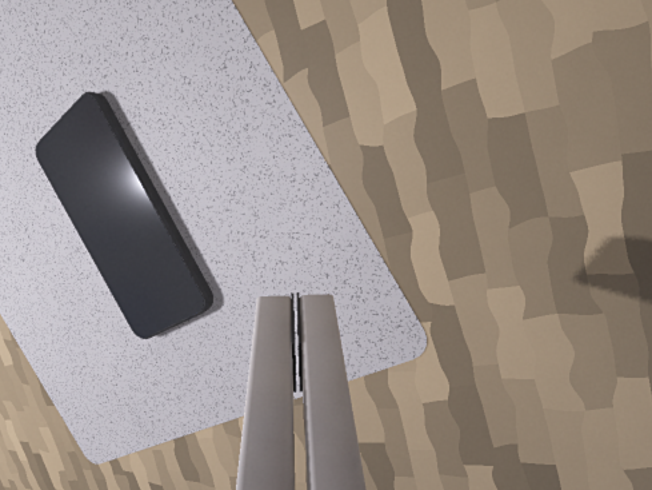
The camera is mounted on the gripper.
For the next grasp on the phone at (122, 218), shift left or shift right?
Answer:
left
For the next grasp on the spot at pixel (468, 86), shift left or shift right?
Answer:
right
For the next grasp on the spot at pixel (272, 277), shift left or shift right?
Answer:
left
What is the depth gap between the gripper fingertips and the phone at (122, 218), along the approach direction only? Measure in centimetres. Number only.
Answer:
11.5
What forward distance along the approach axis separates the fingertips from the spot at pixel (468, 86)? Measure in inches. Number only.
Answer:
3.0
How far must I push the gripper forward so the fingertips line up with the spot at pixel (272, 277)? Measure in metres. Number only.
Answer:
0.079
